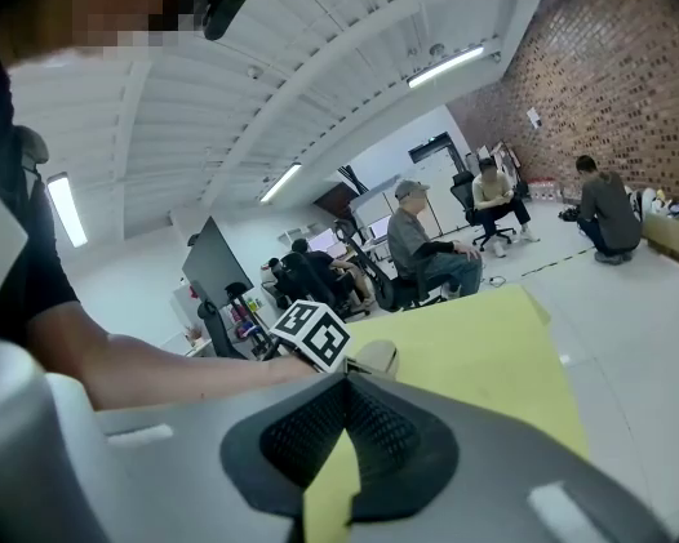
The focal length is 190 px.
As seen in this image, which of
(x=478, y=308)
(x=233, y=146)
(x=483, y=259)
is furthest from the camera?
(x=233, y=146)

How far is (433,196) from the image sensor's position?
13.219 ft

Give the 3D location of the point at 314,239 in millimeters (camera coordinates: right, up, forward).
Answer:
(-444, 567, 3379)

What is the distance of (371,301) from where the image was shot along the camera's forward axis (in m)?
2.66

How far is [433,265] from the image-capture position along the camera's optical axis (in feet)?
4.26

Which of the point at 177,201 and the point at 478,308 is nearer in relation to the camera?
the point at 478,308

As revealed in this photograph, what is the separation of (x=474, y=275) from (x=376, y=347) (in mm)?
1226

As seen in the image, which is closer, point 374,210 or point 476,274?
point 476,274

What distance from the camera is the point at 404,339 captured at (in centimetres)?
41.1

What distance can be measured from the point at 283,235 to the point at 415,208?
357.6 cm

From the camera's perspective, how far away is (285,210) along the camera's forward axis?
4.82 m

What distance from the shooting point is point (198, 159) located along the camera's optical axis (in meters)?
2.15

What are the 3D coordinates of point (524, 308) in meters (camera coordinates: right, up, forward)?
(0.343, -0.068, 0.269)

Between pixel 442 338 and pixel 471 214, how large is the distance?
9.002ft

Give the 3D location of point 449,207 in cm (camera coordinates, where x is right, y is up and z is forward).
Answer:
(249.0, 149.0, 392.0)

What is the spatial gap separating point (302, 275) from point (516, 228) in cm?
305.2

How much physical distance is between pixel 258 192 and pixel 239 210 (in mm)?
698

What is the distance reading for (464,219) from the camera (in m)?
3.86

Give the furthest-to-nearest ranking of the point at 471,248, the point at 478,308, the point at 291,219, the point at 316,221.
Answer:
the point at 316,221 > the point at 291,219 > the point at 471,248 > the point at 478,308

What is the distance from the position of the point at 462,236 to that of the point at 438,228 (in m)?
0.93

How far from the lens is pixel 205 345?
181.1 centimetres

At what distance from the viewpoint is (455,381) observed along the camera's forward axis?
239mm

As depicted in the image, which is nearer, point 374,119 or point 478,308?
point 478,308
